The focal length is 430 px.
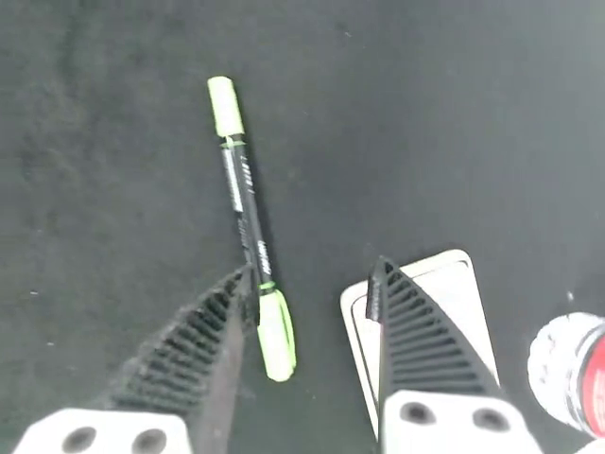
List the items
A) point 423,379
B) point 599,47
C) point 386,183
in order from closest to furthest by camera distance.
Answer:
point 423,379
point 386,183
point 599,47

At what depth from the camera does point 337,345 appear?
216 mm

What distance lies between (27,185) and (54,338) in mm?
64

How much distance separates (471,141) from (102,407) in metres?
0.22

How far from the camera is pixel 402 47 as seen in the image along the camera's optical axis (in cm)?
22.4

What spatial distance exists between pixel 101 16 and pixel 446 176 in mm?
183

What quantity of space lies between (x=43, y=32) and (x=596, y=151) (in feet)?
0.98

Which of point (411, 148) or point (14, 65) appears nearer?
point (14, 65)

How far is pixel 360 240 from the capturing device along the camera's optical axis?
0.22m

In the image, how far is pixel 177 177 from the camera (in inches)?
7.61

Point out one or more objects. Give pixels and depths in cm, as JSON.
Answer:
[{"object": "green pen", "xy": [244, 207], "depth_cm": 20.0}]

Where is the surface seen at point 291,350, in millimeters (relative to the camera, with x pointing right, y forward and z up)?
(-3, 207, -62)

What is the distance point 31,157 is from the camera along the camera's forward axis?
0.18 m

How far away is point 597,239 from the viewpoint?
261 mm

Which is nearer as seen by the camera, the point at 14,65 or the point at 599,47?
the point at 14,65

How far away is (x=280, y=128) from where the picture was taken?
0.21 meters

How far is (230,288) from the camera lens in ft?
0.38

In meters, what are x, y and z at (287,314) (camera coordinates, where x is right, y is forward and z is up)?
(-0.005, 0.206, -0.045)
